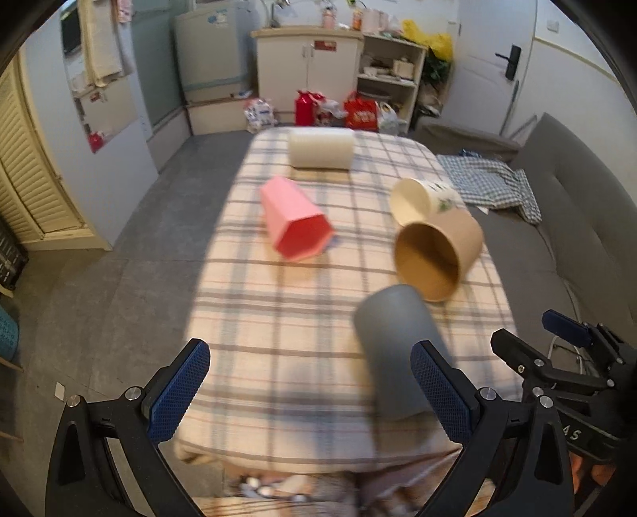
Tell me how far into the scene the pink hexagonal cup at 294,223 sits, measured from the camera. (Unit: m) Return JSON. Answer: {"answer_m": 0.233}
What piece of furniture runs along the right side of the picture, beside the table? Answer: a sofa
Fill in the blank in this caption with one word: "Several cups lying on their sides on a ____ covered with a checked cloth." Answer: table
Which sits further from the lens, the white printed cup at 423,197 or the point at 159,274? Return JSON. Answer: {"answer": "point at 159,274"}
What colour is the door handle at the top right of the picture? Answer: black
